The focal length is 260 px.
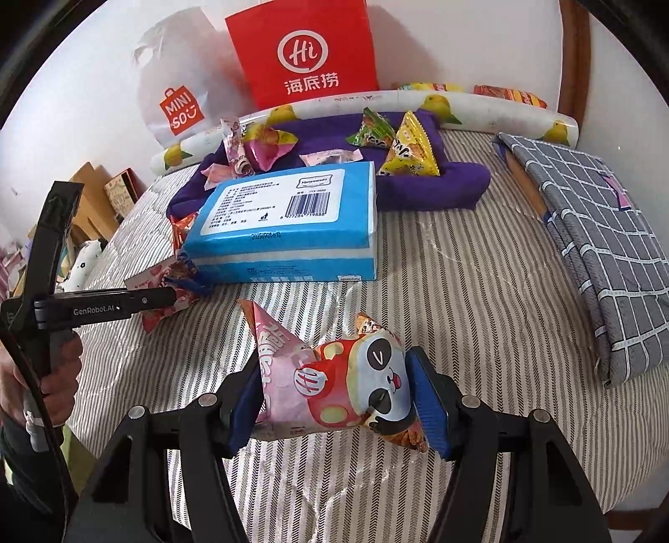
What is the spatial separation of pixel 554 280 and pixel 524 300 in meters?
0.05

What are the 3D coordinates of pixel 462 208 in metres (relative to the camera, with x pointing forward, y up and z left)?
(0.235, 0.077, -0.125)

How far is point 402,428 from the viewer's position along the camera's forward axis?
9.0 centimetres

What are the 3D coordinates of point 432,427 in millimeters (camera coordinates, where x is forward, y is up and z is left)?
(74, -49, -32)

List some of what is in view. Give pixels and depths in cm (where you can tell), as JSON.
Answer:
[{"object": "blue tissue pack", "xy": [289, 217], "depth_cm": 17.1}, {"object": "white Miniso bag", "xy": [175, 104], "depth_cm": 33.2}, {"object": "pink panda snack packet", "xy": [334, 384], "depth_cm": 9.0}, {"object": "rolled lemon-print mat", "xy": [460, 104], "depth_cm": 29.8}, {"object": "folded grey checked cloth", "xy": [586, 233]}, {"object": "red paper bag", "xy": [305, 54]}]

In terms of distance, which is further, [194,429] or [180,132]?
[180,132]

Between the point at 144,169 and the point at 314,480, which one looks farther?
the point at 144,169

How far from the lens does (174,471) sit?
129mm

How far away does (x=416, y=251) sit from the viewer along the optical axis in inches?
8.36

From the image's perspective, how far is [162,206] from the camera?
14.29 inches

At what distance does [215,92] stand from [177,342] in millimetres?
433

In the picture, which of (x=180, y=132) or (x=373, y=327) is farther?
(x=180, y=132)

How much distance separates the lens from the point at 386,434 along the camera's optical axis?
3.52 inches

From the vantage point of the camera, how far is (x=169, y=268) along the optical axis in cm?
22.5

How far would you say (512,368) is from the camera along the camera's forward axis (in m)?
0.14

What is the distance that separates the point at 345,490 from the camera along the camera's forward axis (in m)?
0.12

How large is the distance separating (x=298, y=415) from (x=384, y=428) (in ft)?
0.11

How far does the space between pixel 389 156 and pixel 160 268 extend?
0.27 m
